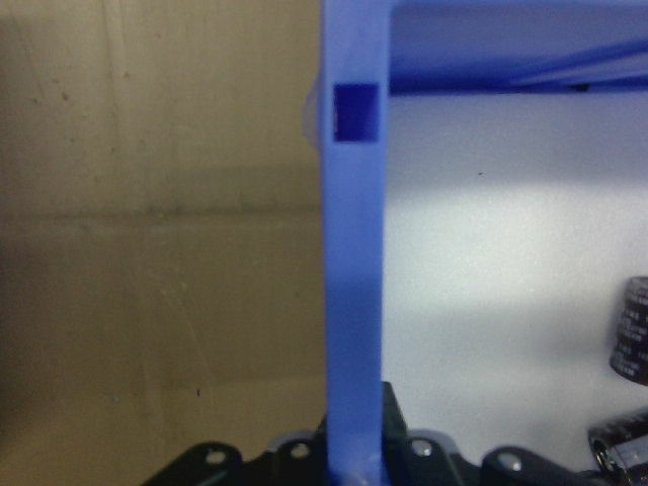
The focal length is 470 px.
1. The spot at (459, 397) vs the spot at (148, 340), which is nearer the lens?
The spot at (459, 397) sits closer.
2. Give me the depth of the spot at (375, 360). I need it in mm.
Looks like 100 millimeters.
3. Camera-to-spot at (530, 130) range? I need it in mm.
217 millimeters or so.
4. what depth is the spot at (426, 269) at
I need it in mm.
Maybe 228 millimeters.
5. Need depth of the spot at (177, 281) from the camera. I need it in mm.
I'd estimate 312 millimeters.
6. Quick one: depth of the spot at (137, 393)? I need it in mm.
Looks like 327 millimeters.
7. How far is the spot at (148, 340) away from the spot at (459, 397)? I need it in mm.
About 205 millimeters apart.
